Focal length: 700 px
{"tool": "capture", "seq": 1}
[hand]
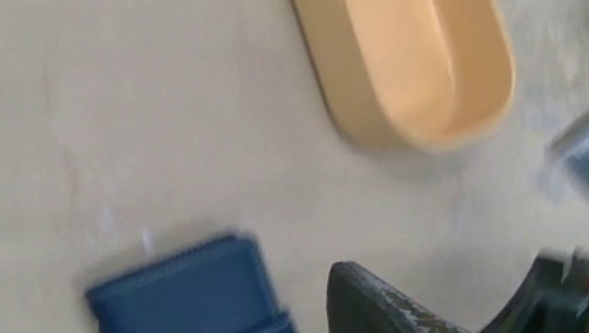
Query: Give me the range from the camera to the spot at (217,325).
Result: 29.0 cm.
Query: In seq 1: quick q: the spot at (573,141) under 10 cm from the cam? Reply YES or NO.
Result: NO.
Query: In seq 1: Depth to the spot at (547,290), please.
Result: 24.6 cm.
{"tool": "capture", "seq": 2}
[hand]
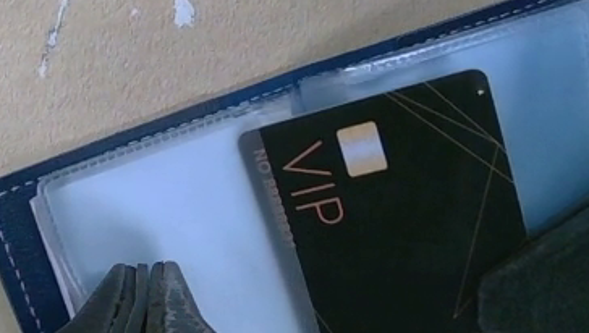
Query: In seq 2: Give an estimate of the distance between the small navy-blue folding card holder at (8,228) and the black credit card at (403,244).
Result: 8.6 cm.
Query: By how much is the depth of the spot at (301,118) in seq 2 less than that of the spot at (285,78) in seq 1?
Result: 20.7 cm.
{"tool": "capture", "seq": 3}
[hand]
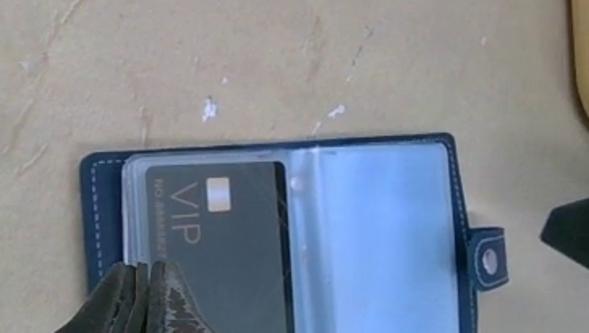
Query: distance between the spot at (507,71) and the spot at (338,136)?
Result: 9.7 cm.
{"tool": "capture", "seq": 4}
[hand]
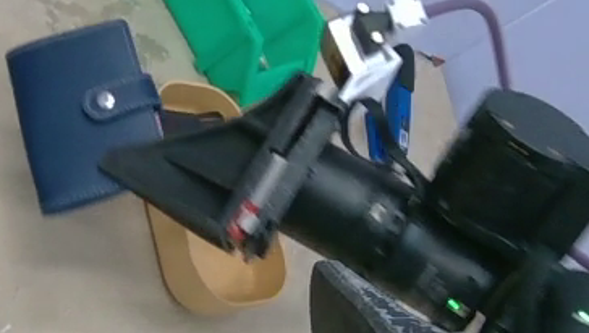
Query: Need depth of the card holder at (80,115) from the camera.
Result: 37.7 cm.
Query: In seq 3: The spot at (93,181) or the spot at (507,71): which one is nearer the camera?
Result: The spot at (93,181).
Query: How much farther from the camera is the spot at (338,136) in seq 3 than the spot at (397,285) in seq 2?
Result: 11.3 cm.
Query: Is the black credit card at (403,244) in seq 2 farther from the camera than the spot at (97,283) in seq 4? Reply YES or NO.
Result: NO.
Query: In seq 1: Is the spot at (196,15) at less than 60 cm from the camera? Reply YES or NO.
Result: YES.
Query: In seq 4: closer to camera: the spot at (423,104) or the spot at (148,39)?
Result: The spot at (148,39).
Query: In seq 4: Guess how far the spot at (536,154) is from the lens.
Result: 31.3 cm.
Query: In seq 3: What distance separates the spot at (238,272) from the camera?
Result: 23.0 cm.
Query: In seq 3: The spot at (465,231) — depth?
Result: 28.3 cm.
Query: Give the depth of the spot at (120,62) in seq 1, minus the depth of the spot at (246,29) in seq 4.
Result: -30.1 cm.
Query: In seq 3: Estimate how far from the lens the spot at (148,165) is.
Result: 21.6 cm.
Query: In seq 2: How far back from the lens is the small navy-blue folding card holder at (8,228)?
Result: 14.1 cm.
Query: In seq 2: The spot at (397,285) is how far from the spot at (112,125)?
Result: 7.2 cm.
